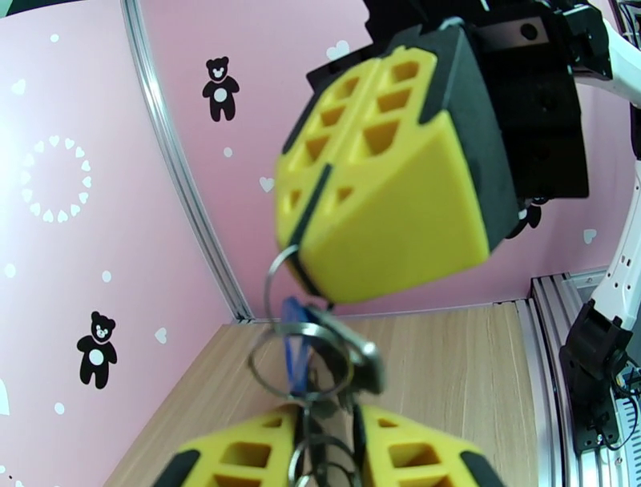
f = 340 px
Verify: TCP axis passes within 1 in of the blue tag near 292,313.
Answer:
No
